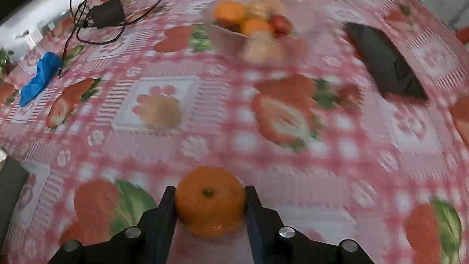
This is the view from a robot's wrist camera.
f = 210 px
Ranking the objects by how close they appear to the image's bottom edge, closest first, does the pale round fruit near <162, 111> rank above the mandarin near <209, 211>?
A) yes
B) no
B
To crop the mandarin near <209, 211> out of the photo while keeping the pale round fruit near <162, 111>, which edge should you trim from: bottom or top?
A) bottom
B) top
A
